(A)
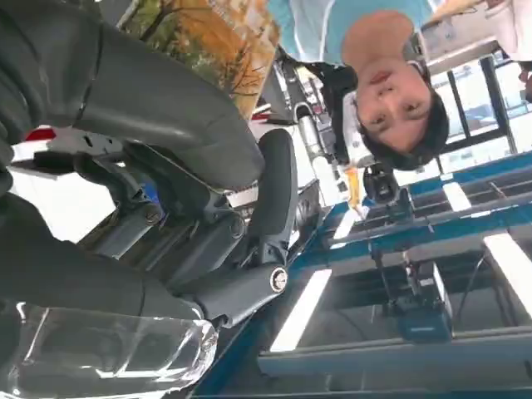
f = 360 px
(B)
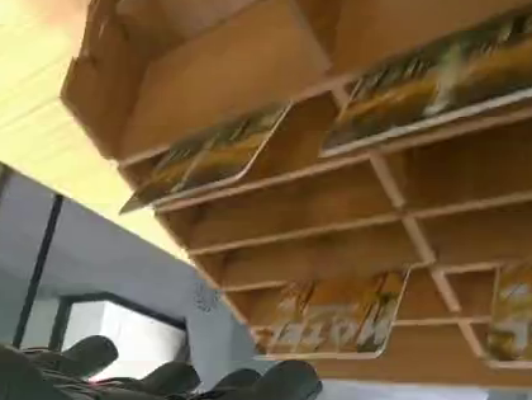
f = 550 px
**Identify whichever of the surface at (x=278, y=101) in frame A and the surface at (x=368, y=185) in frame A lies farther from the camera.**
The farther one is the surface at (x=278, y=101) in frame A.

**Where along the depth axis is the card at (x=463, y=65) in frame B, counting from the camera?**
Depth: 13 centimetres.

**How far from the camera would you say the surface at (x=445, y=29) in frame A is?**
241 centimetres from the camera.

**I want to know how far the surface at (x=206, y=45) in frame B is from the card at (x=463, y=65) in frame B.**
I'd say 11 centimetres.

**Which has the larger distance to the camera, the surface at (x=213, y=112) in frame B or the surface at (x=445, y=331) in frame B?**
That's the surface at (x=445, y=331) in frame B.

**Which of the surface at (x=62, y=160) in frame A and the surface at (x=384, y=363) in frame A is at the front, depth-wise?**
Pretty sure it's the surface at (x=62, y=160) in frame A.

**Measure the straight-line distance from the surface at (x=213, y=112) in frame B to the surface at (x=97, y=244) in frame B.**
~260 centimetres

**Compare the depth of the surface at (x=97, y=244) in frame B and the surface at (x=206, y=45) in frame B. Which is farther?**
The surface at (x=97, y=244) in frame B.

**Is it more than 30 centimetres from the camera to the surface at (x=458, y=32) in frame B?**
No

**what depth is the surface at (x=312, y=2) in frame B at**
Somewhere near 16 centimetres.

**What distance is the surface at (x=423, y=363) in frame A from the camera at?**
209 centimetres.

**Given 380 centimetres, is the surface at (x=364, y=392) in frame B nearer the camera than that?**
No

